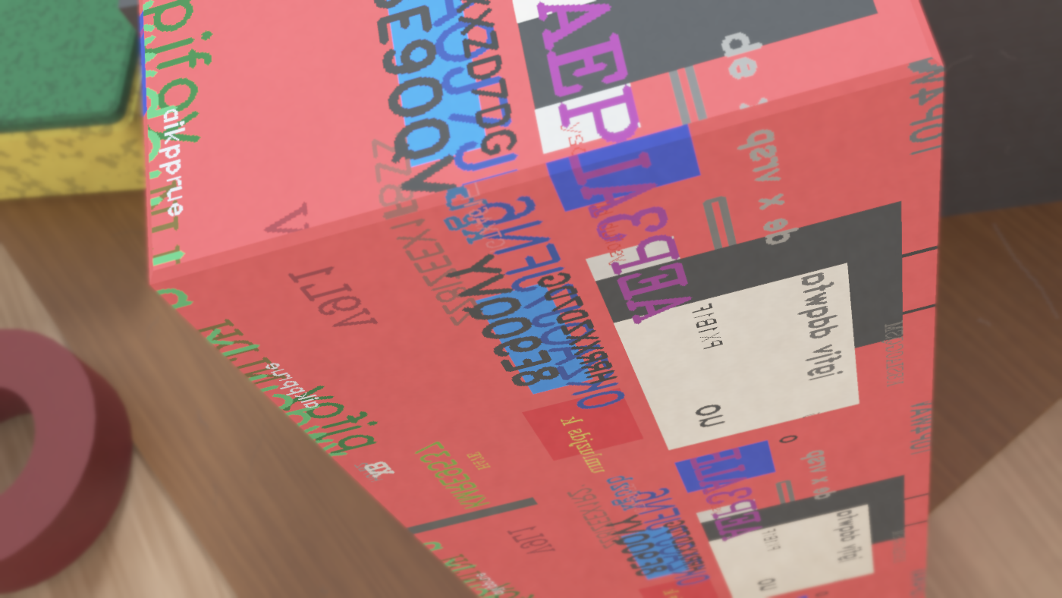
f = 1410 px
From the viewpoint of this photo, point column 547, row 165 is 0.12 meters away.
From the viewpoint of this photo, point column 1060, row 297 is 0.32 meters away.
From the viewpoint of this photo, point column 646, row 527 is 0.20 meters away.
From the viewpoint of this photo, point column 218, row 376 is 0.36 meters away.
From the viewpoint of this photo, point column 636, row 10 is 0.12 meters away.
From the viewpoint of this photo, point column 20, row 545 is 0.33 meters away.
